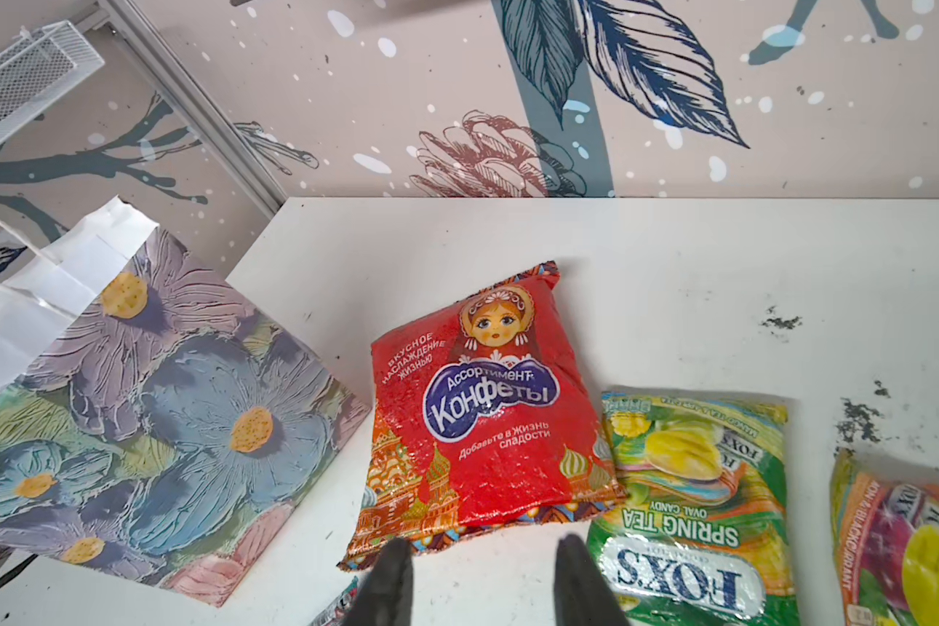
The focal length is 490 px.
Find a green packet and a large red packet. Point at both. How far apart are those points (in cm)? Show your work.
Green packet: pixel (691, 550), depth ~ 31.5 cm
Large red packet: pixel (492, 453), depth ~ 37.5 cm
Difference across the image ~ 13.2 cm
Depth difference = 37.5 - 31.5 = 6.0 cm
Distance = sqrt(difference across the image**2 + depth difference**2) = sqrt(13.2**2 + 6.0**2) = 14.5 cm
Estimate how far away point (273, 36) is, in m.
0.64
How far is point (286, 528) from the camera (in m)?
0.47
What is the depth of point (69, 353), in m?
0.31
